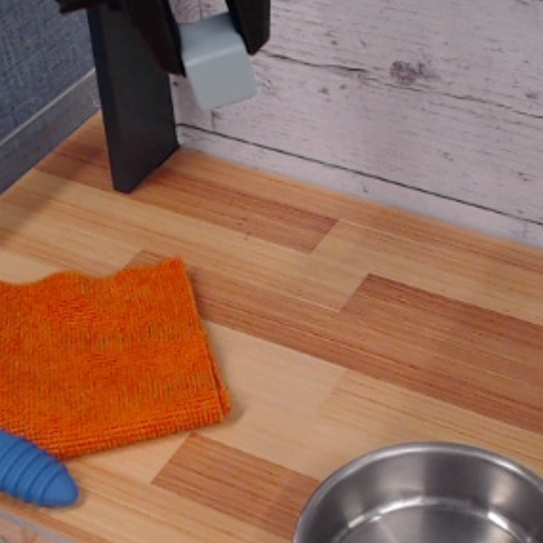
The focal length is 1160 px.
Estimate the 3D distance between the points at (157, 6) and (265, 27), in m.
0.047
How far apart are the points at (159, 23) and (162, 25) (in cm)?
0.2
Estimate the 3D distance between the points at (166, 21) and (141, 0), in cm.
1.5
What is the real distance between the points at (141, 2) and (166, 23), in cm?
1.5
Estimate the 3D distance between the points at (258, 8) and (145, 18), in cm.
4.3
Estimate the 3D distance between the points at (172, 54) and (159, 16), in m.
0.022
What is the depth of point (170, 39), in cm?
44.3
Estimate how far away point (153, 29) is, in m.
0.436
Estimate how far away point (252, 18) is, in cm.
44.5
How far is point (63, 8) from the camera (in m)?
0.428
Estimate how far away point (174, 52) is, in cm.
45.1
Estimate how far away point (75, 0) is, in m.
0.427
